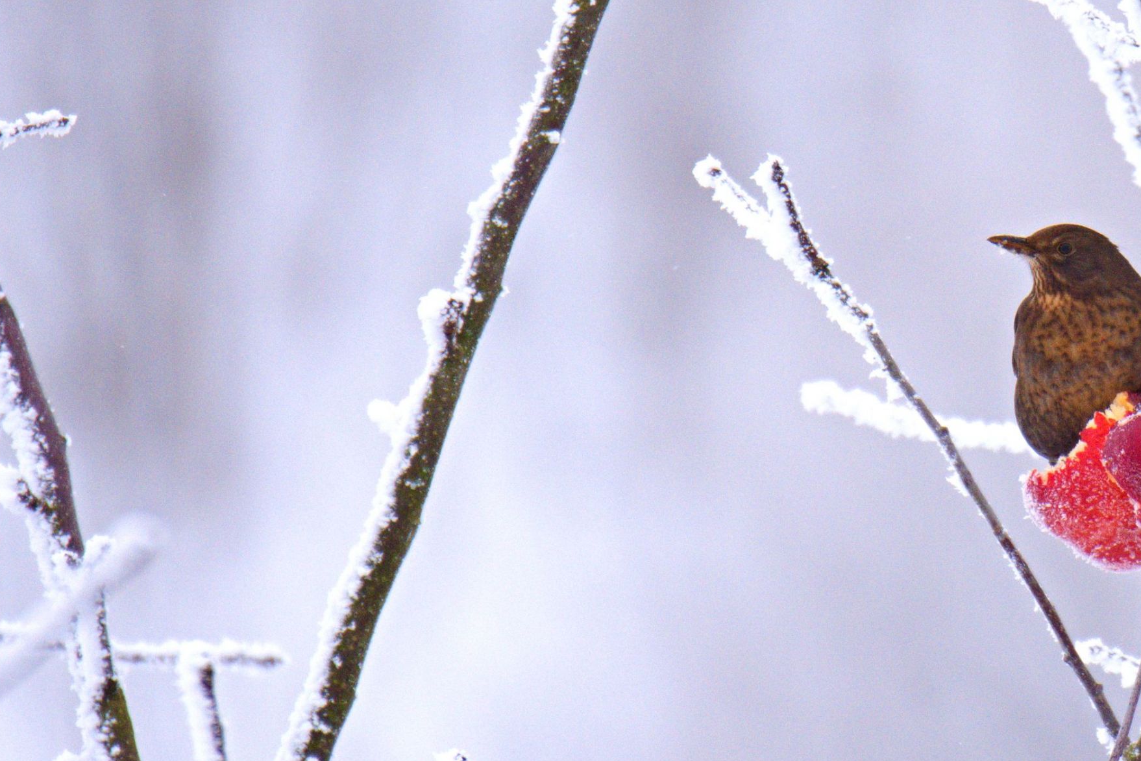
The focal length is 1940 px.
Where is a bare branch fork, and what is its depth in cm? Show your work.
Location: (864, 332)
Edges: (717, 162), (1115, 735)
Apparent span = √((1115 - 717)² + (735 - 162)²) = 698 px
Physical span ≈ 39.7 cm
Depth = focal length · physical span / apparent span = 1940 · 39.7 / 698 = 110.3 cm
